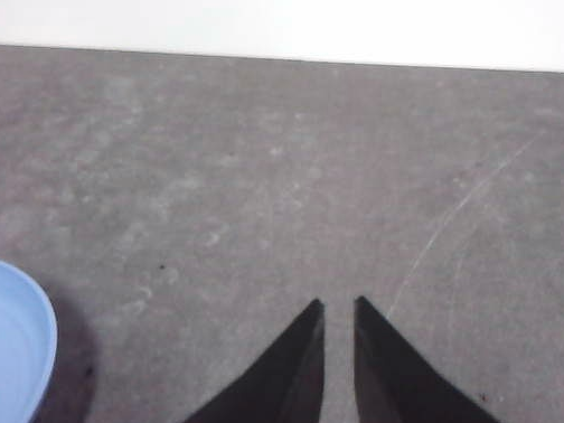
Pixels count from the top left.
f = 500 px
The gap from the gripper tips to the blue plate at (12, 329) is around 8.6 inches.
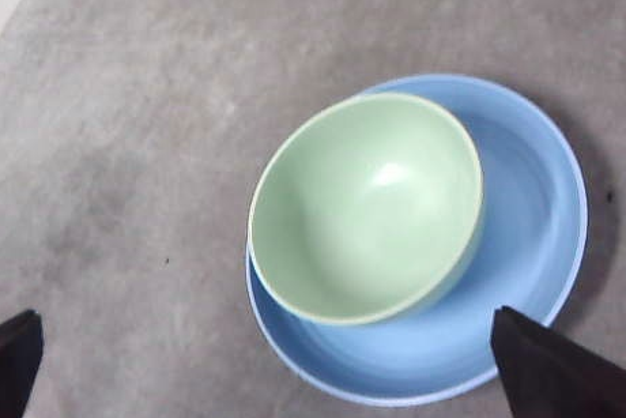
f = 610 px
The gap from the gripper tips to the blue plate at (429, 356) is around 9.0 inches.
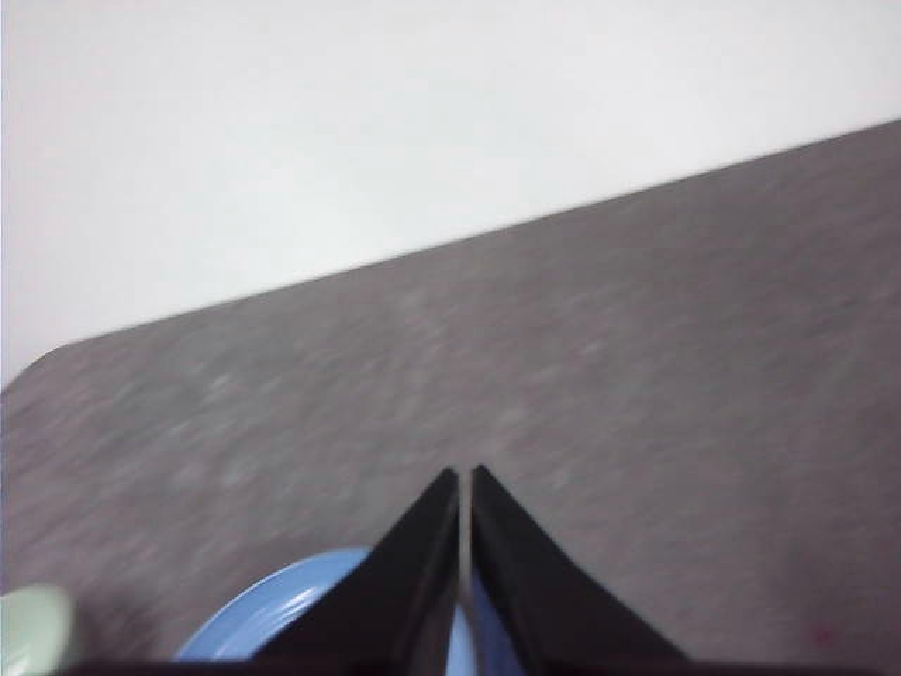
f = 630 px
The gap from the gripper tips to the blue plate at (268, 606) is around 12.9 inches.
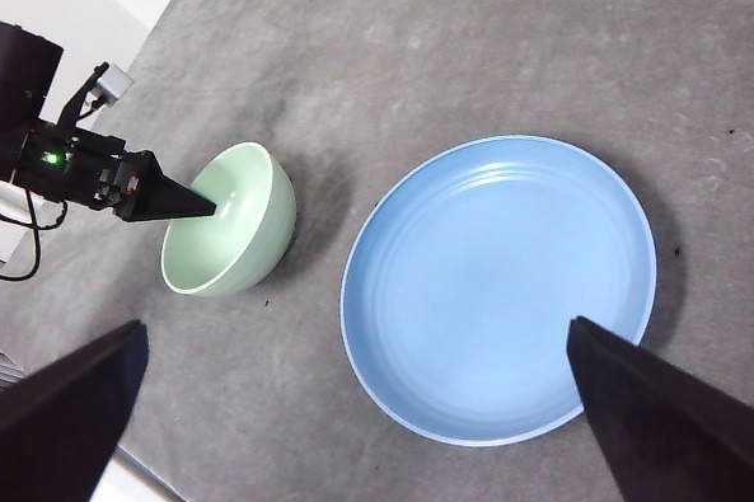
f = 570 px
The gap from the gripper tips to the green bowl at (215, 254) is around 16.1 inches.
